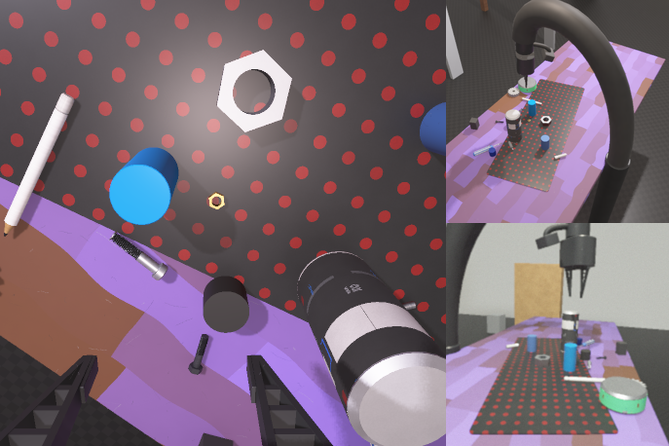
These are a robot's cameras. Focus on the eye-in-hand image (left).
**Question:** Q: in the tool frame, how should the end effector translate to align with the cylinder at (144, 186)?
**Answer:** 2.2 cm left and 3.0 cm up, roughly.

**Question:** which way to nudge the arm for the bolt at (140, 256), left or right
**Answer:** Easy: left.

**Question:** Is the can at (379, 355) positioned to the left or right of the gripper in this frame?
**Answer:** Should be right.

